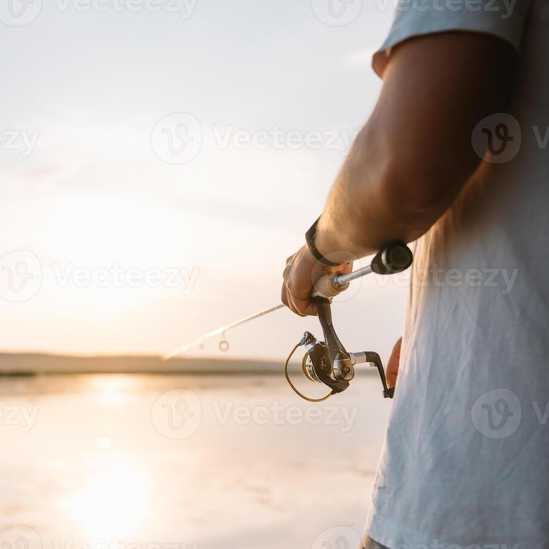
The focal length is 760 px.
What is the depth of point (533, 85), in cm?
91.8
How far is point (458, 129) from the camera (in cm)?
87.1
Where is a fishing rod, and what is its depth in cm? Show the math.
Pixel: (330, 348)
Opposite edges: (162, 359), (412, 261)
Apparent span = √((412 − 162)² + (359 − 261)²) = 269 px
True span ≈ 50.0 cm
Distance from the camera = focal length × true span / apparent span = 760 × 50.0 / 269 = 141.3 cm
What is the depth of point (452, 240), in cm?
98.6
